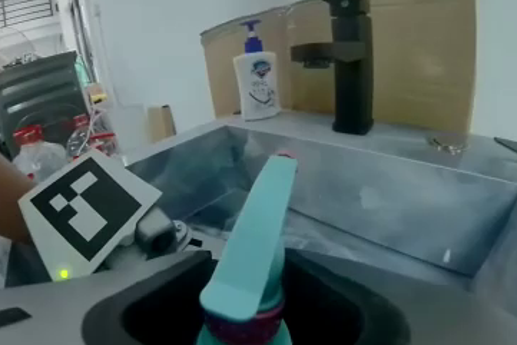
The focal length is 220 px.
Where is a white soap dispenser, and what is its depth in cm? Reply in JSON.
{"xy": [255, 69], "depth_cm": 36.0}
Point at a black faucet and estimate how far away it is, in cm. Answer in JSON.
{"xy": [351, 55], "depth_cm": 20.0}
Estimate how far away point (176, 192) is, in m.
0.35
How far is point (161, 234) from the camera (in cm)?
13.4
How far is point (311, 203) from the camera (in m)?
0.31
